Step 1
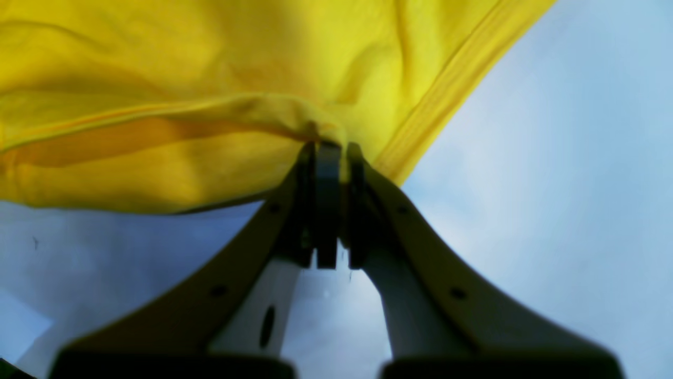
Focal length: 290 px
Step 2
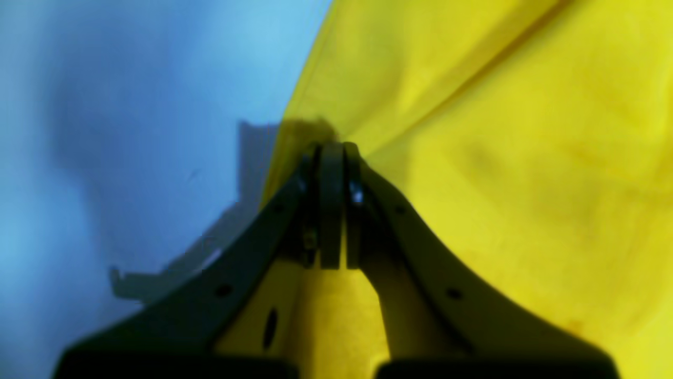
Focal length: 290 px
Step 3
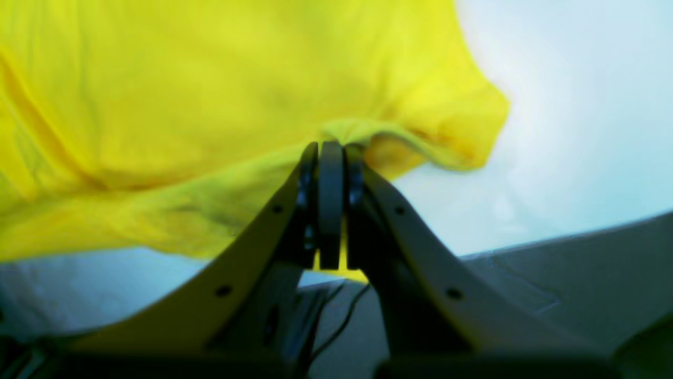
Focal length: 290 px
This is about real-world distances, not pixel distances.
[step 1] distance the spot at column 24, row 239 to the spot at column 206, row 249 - 9.8 cm
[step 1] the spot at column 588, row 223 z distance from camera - 15.6 cm
